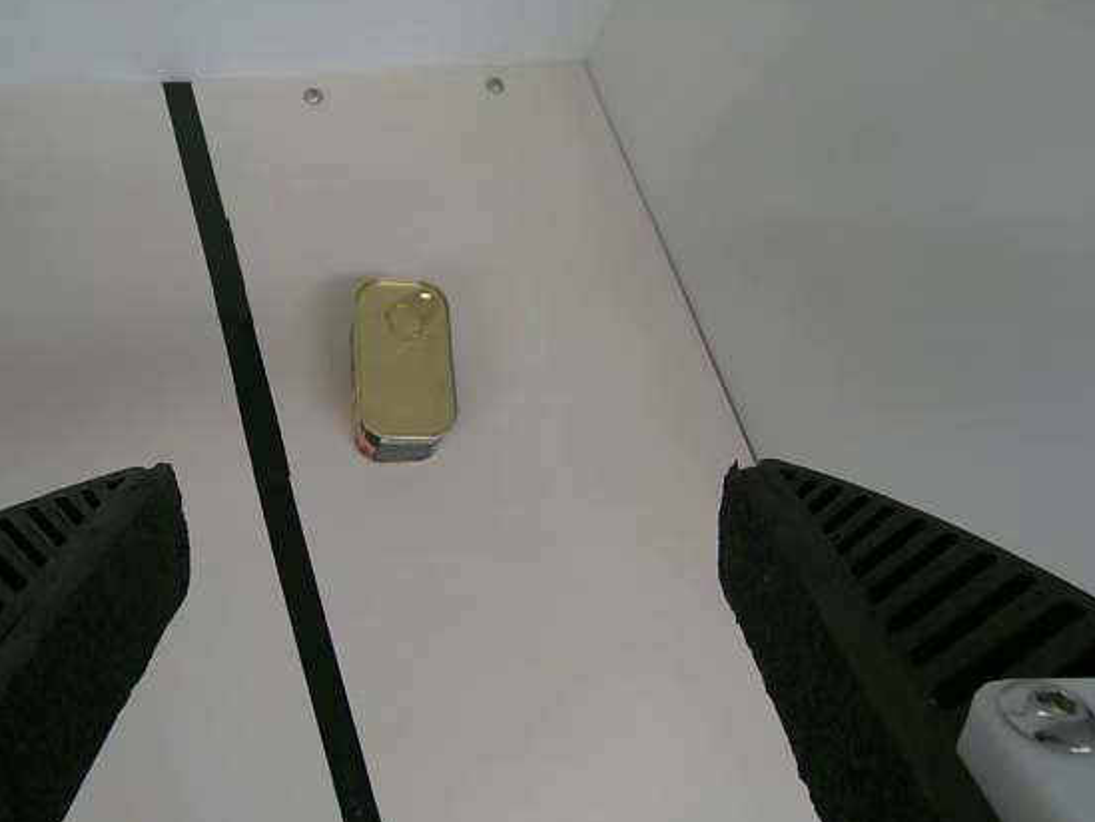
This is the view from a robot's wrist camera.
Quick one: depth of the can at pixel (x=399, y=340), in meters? 0.45 meters
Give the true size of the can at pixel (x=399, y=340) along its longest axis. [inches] 4 inches
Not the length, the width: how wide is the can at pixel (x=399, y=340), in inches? 2 inches
